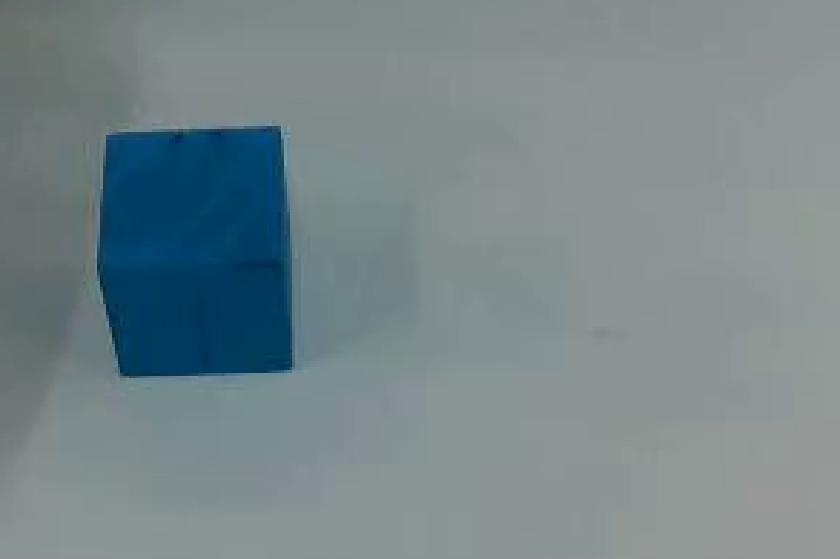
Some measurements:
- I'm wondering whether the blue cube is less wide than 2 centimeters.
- No.
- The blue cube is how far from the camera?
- 46.1 centimeters.
